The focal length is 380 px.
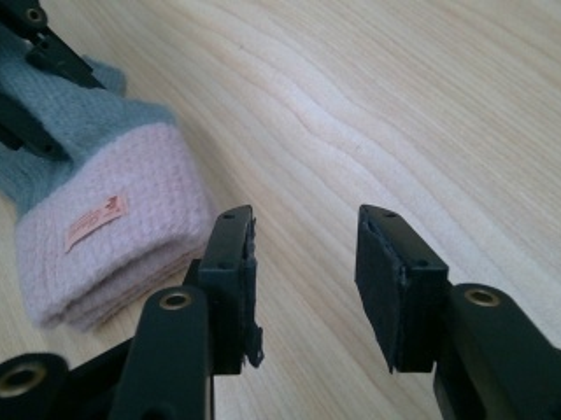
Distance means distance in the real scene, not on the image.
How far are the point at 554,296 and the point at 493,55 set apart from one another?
0.124 metres

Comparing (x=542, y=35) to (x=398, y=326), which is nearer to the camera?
(x=398, y=326)

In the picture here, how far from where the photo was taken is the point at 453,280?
0.160 metres

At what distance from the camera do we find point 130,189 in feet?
0.505

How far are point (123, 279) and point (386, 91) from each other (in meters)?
0.153

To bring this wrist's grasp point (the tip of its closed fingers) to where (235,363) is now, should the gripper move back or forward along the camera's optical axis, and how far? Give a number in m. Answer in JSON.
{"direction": "back", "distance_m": 0.037}

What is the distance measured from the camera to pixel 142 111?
18.1 cm

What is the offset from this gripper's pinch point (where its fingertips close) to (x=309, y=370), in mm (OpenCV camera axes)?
(4, 58, 40)

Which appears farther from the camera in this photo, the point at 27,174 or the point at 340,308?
the point at 27,174

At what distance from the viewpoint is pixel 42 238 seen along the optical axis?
0.154m

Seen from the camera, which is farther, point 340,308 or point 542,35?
point 542,35

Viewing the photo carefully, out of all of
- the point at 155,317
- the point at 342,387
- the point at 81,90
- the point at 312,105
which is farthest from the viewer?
the point at 312,105

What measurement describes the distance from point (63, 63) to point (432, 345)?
186mm

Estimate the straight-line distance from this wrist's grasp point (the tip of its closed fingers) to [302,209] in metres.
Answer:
0.065

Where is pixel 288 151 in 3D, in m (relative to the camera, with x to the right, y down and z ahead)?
(0.004, -0.029, 0.189)

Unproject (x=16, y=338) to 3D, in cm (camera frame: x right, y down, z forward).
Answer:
(-11.7, 5.7, 16.6)

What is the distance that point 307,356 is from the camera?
15.4 centimetres

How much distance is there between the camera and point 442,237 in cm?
16.7

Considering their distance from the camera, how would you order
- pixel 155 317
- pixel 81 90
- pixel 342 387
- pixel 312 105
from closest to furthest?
pixel 155 317
pixel 342 387
pixel 81 90
pixel 312 105

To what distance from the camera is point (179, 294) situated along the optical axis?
70mm

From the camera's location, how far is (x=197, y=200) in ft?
0.517

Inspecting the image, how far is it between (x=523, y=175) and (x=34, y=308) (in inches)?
8.32

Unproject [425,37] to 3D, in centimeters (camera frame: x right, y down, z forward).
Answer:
(7.8, -9.4, 20.7)

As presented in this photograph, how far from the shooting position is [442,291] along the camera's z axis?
2.85 inches

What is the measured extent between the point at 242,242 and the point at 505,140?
0.155 meters

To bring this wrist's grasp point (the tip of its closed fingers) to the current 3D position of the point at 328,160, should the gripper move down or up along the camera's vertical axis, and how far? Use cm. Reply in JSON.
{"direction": "up", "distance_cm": 3.1}

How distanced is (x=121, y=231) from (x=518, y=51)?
212 millimetres
